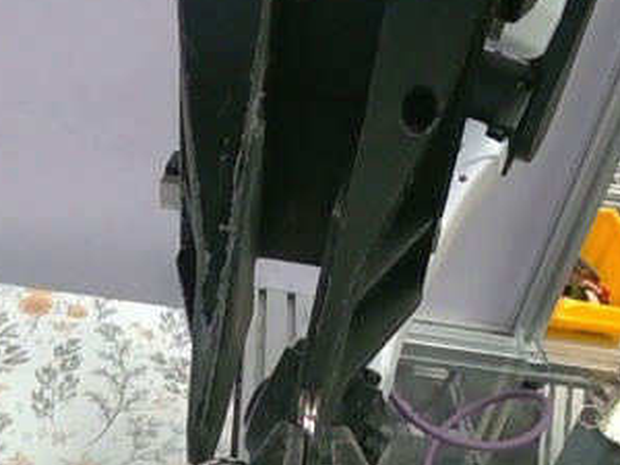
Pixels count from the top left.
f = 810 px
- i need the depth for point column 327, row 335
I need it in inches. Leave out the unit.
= 6.4
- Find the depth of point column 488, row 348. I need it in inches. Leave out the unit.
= 32.6
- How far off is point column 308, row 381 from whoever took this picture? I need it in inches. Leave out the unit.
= 6.4
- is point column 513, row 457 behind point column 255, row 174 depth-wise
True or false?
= True
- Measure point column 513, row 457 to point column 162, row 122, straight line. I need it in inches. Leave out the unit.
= 17.1
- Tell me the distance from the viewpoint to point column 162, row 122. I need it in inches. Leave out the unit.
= 29.6
